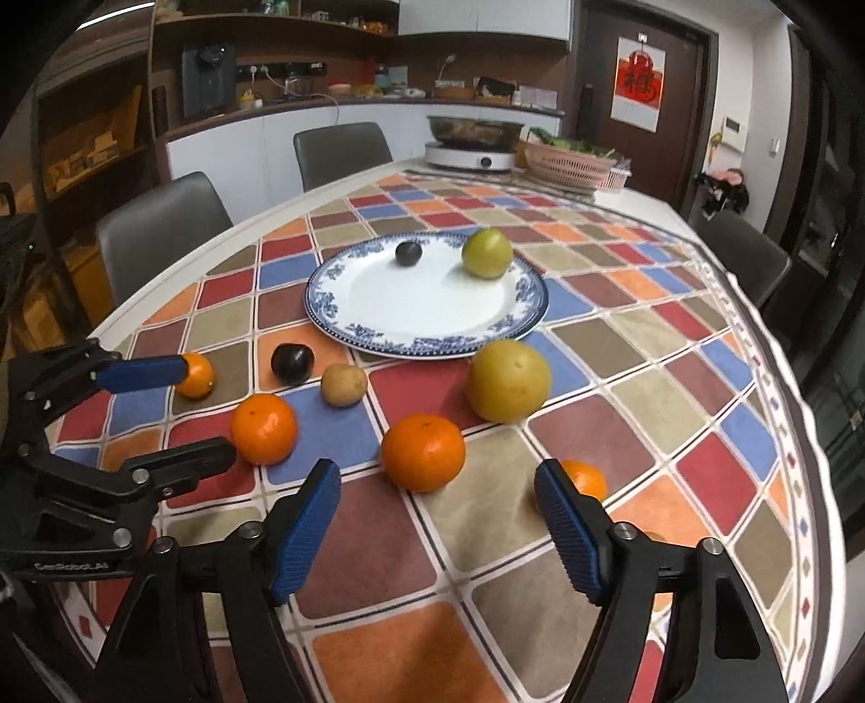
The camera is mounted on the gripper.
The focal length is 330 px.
As the camera sees it, on which side, left or right, is the small dark fruit at <292, 362> free to be touched without a sideways swipe also catching the green fruit at <487, 254>?
Left.
To drag a selection box from the center of the small orange fruit at <425, 448> to the center of the green fruit at <487, 254> in top-origin pixel coordinates, would the y displacement be negative or positive?
Negative.
If the small dark fruit at <292, 362> and the small orange fruit at <425, 448> are sorted by x with reverse=False, which ends up last, the small orange fruit at <425, 448> or the small dark fruit at <292, 362>?
The small orange fruit.
If a ripple spread out evenly in all directions from the camera, which object would it pass first, the green fruit at <487, 254> or the small orange fruit at <425, 448>?
The small orange fruit.
